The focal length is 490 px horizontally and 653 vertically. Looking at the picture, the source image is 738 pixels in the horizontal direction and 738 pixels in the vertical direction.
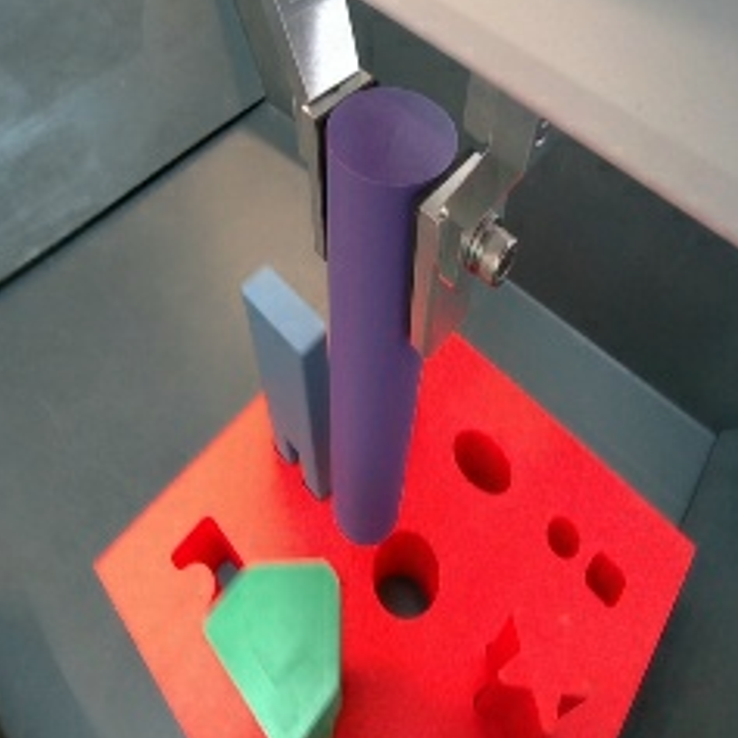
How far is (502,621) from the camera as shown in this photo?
9.58 inches

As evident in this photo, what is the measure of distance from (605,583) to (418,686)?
11.7 cm

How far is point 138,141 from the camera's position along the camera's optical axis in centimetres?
46.7

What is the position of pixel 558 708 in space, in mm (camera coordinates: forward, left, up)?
(198, -78, -104)

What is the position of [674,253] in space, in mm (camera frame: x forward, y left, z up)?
(328, -206, 59)

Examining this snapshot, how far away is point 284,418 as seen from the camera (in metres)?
0.246

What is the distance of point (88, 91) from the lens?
0.447 m

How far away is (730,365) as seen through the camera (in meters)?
0.328

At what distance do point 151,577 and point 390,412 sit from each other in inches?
6.40

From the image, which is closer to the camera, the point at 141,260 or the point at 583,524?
the point at 583,524

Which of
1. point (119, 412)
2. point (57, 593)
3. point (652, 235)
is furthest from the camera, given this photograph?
point (119, 412)

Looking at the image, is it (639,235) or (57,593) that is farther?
(639,235)

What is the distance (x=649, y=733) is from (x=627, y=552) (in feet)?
0.222

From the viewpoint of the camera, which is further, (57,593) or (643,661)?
(57,593)

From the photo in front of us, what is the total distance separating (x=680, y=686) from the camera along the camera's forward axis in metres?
0.253

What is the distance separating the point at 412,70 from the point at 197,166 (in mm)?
226

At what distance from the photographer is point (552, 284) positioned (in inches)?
15.54

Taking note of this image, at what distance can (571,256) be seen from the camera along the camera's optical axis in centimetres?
37.7

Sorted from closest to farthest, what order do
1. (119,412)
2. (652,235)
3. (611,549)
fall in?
(611,549) → (652,235) → (119,412)

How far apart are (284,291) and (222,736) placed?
15.4 cm

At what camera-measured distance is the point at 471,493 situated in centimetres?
27.4

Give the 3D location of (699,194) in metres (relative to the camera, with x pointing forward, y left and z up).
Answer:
(0.063, -0.043, 0.017)

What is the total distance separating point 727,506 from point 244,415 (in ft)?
0.996
